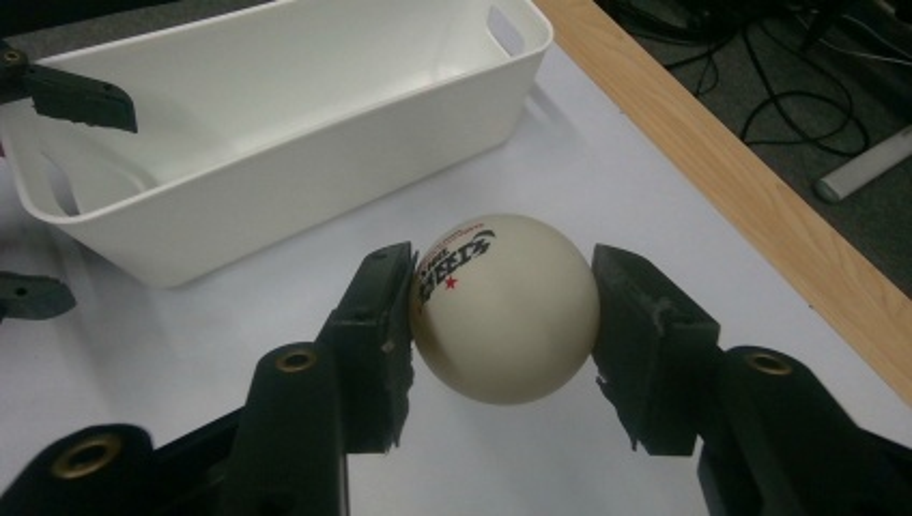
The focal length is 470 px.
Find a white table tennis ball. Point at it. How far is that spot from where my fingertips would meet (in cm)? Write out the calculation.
Where the fingertips would meet: pixel (492, 284), depth ≈ 11.2 cm
White table tennis ball: pixel (504, 295), depth ≈ 8.5 cm
Ahead = object depth − fingertip depth = 8.5 − 11.2 = -2.7 cm
Right of the fingertips ≈ 0.0 cm
Down from the fingertips ≈ 0.0 cm
Distance = √(ahead² + right² + down²) = √((-2.7)² + 0.0² + 0.0²) = 2.7 cm
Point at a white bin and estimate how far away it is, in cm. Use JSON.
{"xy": [312, 102], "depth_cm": 33.2}
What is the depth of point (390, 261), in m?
0.096
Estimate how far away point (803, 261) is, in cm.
36.4
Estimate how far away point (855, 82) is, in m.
1.402
